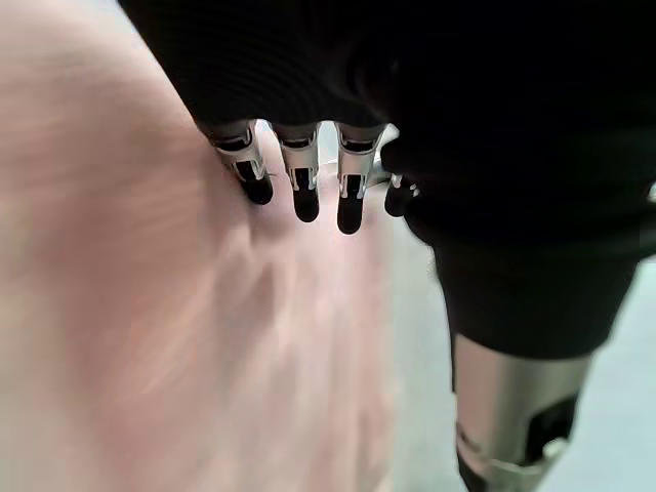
> How far is the point at <288, 323> from me, looking through this camera? No need to be exact.
19 centimetres.
> Distance of the point at <247, 192> from the lens? No need to be exact.
16 centimetres.
> How distant is the point at <375, 98> from the point at <244, 141>? No need to be exact.
9 centimetres.
> Which would the camera see as farther away: the point at <244, 141> or the point at <545, 426>?
The point at <244, 141>.
> What's the distance from my viewpoint to the point at <375, 98>? No need to be exact.
6 centimetres.
